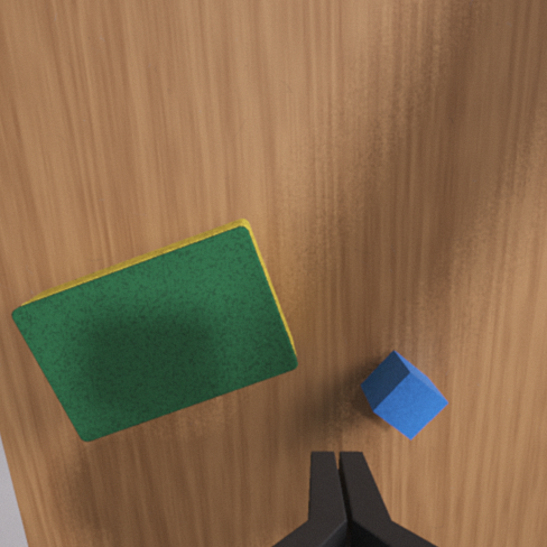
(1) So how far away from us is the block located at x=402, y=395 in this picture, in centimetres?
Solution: 21.2 cm
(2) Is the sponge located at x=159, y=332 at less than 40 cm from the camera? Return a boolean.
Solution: true
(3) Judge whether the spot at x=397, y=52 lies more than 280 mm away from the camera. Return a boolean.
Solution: false
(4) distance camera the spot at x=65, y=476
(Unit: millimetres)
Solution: 244 mm
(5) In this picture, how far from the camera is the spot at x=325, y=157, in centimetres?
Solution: 20.9 cm
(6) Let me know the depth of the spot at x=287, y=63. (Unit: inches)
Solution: 7.8 in
